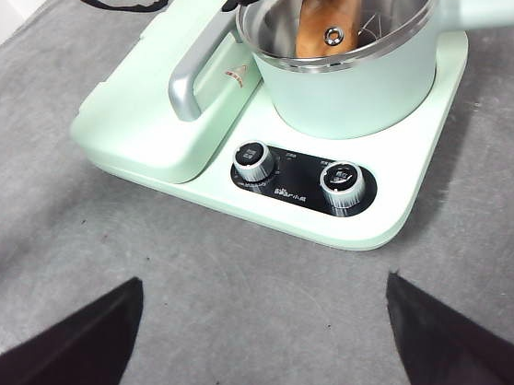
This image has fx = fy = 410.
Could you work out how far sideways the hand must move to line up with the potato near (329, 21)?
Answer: right: 0.050 m
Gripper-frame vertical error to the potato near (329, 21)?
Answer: up: 0.077 m
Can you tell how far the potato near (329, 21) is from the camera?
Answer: 0.325 m
